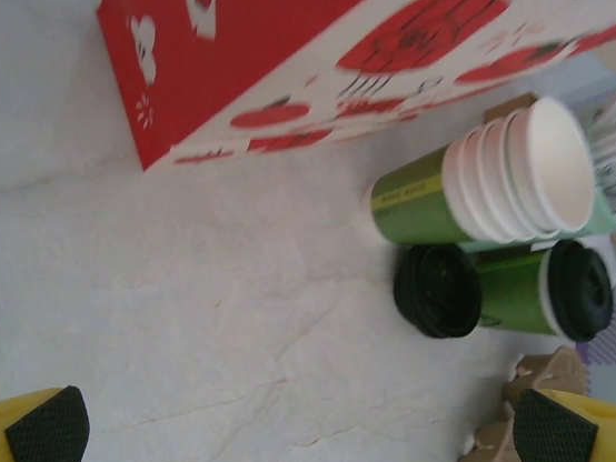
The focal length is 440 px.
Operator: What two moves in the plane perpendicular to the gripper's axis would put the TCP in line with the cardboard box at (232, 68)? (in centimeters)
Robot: left by 2.6 centimeters / up by 6.1 centimeters
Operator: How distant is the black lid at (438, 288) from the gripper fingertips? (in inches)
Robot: about 13.2 inches
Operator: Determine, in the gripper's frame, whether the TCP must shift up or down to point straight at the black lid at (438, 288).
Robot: down
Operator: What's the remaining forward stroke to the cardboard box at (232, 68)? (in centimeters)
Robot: about 12.1 centimeters
